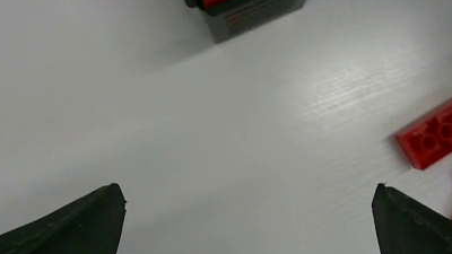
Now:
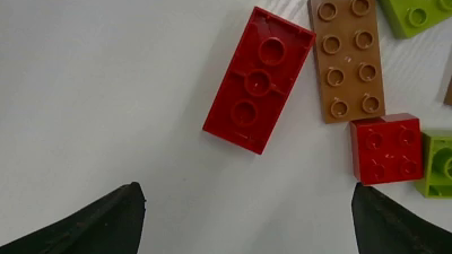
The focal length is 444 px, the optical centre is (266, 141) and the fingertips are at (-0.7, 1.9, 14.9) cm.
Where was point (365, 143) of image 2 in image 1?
out of view
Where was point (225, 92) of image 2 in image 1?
[425, 125]
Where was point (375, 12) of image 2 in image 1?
out of view
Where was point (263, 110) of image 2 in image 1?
[439, 148]
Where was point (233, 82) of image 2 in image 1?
[432, 122]
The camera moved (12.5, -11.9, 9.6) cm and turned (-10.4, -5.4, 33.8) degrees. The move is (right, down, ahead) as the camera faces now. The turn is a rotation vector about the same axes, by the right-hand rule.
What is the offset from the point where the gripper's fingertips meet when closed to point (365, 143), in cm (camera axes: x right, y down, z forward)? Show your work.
Match in image 1: out of view, so can't triangulate
Depth ≈ 21.8 cm
Right of the camera = (x − centre x) × depth / focal length = (365 − 266) × 21.8 / 444 = 4.9 cm
Down from the camera = (y − centre y) × depth / focal length = (143 − 141) × 21.8 / 444 = 0.1 cm
Offset = (right, down, depth) − fingertips = (4.9, 0.1, 21.8) − (-0.7, 1.9, 14.9) = (5.6, -1.8, 6.9) cm
Would closing now pinch that exact spot? no
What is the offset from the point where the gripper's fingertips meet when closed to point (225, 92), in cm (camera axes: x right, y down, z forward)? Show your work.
Match in image 1: (425, 125)
Lens distortion: small
Corrected for the turn = (425, 125) rotated by (10.4, 5.4, -33.8) degrees = (416, -61)
Parallax in x = 416 − 225 = 191 px
Pixels from centre = 416 − 266 = 150 px
Depth = (focal length × move right − pixels from centre × move ahead) / parallax = (444 × 12.5 − 150 × 9.6) / 191 = (5550 − 1440) / 191 = 4110 / 191 = 21.5 cm
Right of the camera = (x − centre x) × depth / focal length = (225 − 266) × 21.5 / 444 = -2.0 cm
Down from the camera = (y − centre y) × depth / focal length = (92 − 141) × 21.5 / 444 = -2.4 cm
Offset = (right, down, depth) − fingertips = (-2.0, -2.4, 21.5) − (-0.7, 1.9, 14.9) = (-1.3, -4.3, 6.6) cm
Would closing now pinch that exact spot? no
